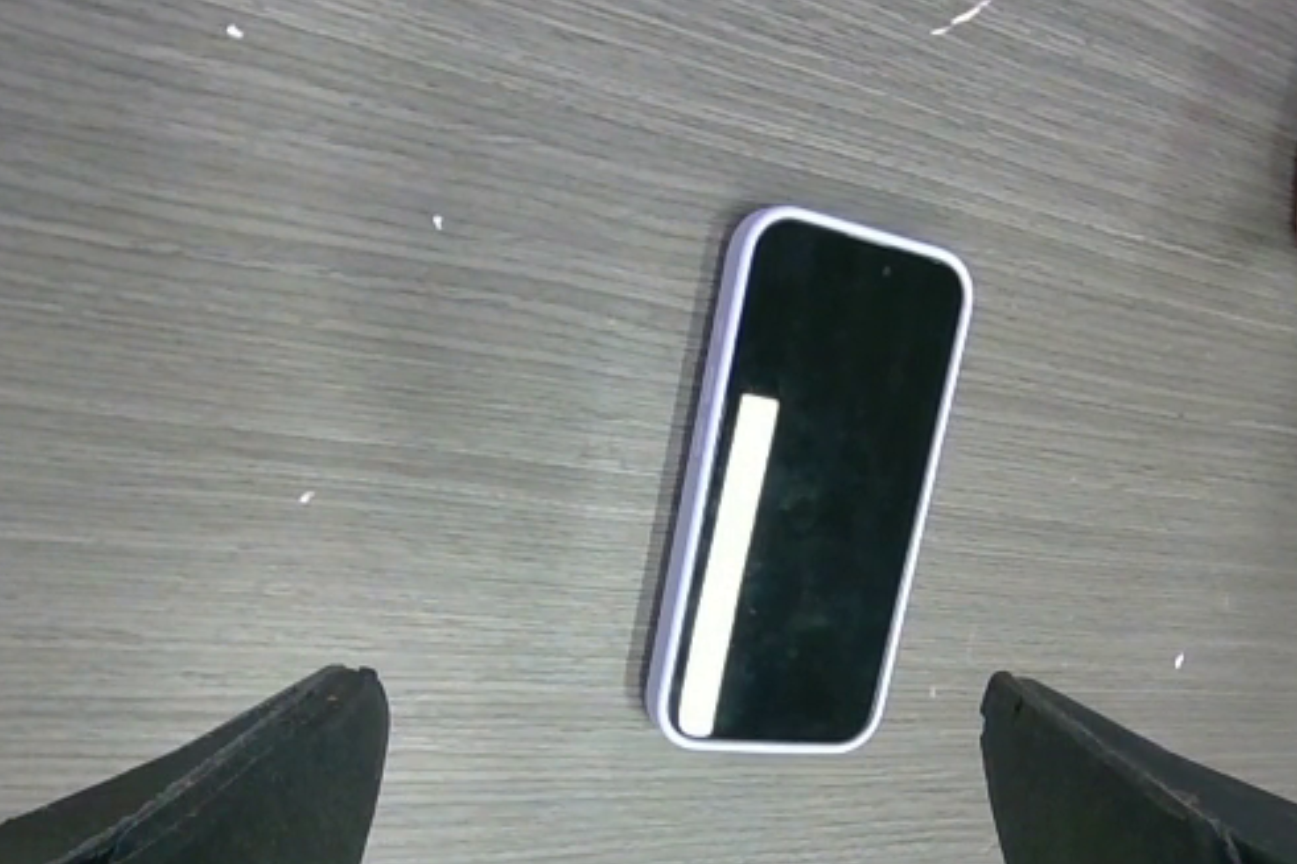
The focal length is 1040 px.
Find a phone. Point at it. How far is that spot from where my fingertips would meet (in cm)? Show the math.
Where the fingertips would meet: at (682, 696), depth ≈ 14.9 cm
Phone: at (841, 318), depth ≈ 28.2 cm
Forward = object depth − fingertip depth = 28.2 − 14.9 = 13.3 cm
Right of the fingertips ≈ 4.0 cm
Down from the fingertips ≈ -8.6 cm
Straight-line distance = √(forward² + right² + down²) = √(13.3² + 4.0² + (-8.6)²) = 16.3 cm
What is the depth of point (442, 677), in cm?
27.2
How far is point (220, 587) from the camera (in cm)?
24.4
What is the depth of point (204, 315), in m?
0.23
